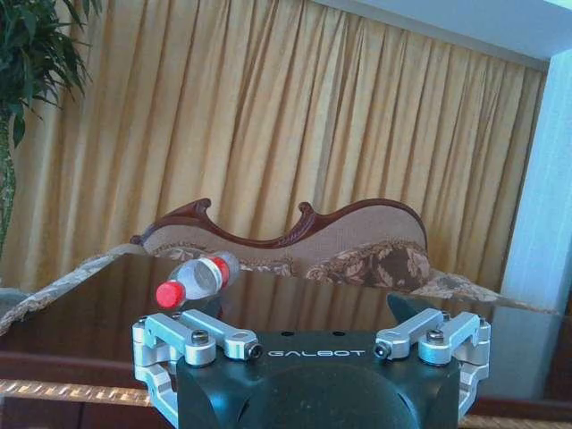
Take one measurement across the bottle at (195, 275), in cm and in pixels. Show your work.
True size ≈ 5.6 cm
Edges: (190, 260), (203, 297)
Size in the image = √((203 - 190)² + (297 - 260)²) = 39 px
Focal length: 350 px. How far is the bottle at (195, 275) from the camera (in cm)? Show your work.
Distance = focal length × true size / size in the image = 350 × 5.6 / 39 = 50.3 cm
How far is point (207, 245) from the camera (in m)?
1.828
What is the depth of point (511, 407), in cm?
41.8
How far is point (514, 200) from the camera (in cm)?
290.1
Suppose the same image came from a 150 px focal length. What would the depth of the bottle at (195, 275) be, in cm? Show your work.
Distance = focal length × true size / size in the image = 150 × 5.6 / 39 = 21.5 cm
